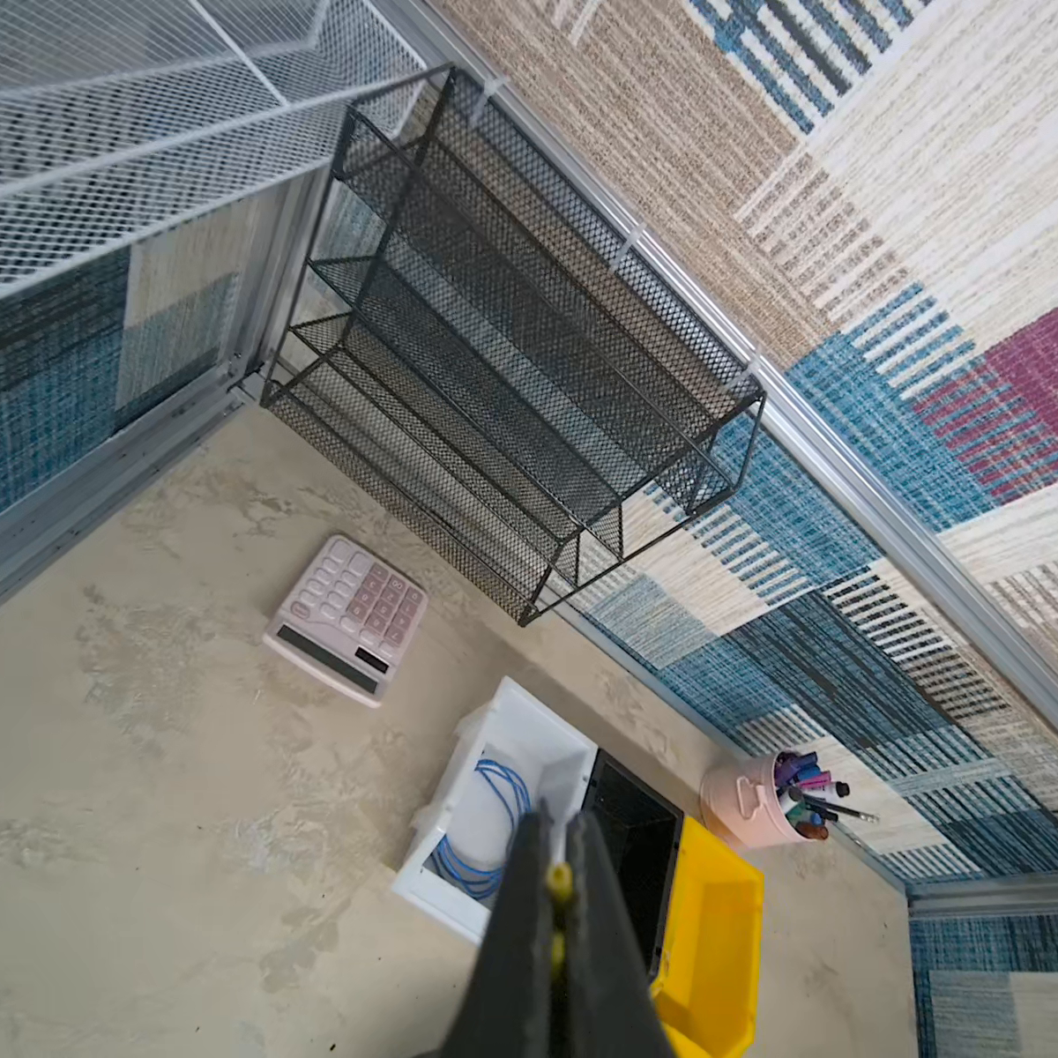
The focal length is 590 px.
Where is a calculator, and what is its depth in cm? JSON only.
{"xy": [346, 619], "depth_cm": 56.5}
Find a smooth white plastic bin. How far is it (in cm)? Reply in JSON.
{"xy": [511, 733], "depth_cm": 60.6}
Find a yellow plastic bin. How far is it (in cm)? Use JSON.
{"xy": [705, 982], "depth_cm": 61.3}
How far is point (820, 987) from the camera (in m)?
0.725
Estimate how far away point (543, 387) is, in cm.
58.1
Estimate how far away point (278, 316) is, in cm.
62.4
